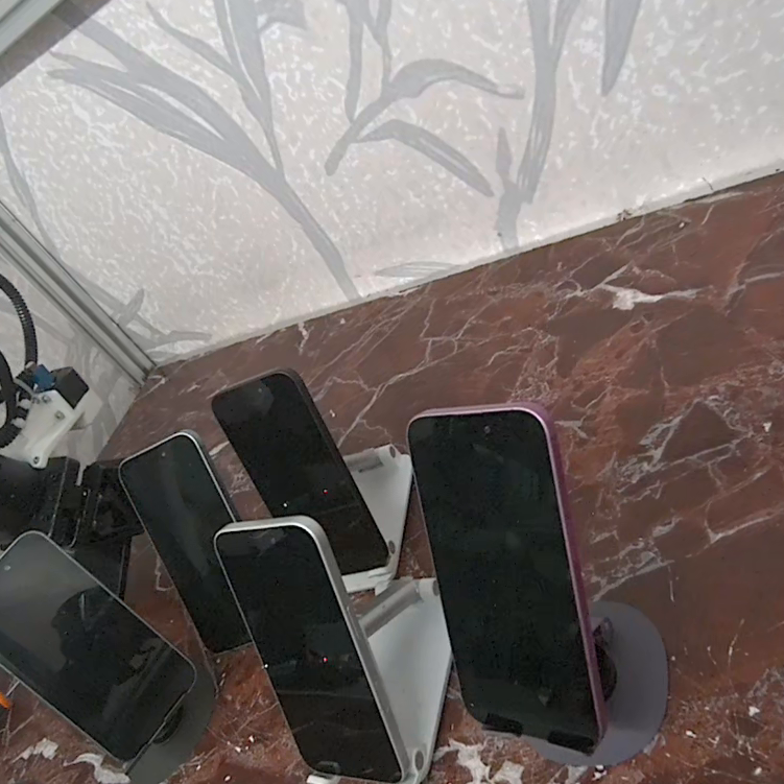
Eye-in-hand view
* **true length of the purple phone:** 14.5 centimeters
